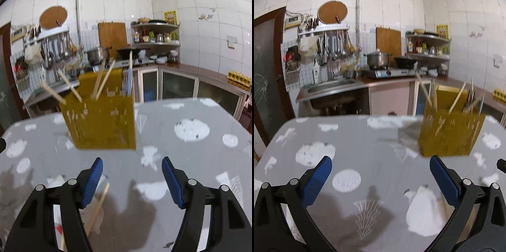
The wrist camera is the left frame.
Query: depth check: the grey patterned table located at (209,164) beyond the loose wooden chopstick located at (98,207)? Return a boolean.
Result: true
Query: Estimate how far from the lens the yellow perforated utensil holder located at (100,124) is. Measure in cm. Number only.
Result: 24.1
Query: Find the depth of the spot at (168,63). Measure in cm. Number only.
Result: 152.1
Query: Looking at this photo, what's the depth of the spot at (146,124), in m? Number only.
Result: 0.344
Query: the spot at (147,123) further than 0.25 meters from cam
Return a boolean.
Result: true
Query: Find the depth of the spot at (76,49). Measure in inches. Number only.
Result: 45.6
